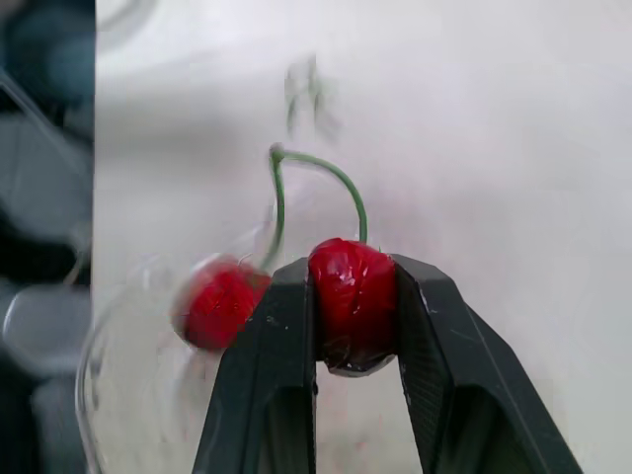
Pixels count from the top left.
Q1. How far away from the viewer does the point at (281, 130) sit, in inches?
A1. 10.7 in

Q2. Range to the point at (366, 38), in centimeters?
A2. 30.1 cm

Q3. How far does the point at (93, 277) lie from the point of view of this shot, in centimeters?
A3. 23.9 cm

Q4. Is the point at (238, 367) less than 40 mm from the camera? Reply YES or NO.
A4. NO

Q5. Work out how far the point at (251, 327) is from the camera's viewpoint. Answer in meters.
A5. 0.067 m

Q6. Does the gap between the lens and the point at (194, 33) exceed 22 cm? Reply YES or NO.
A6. YES

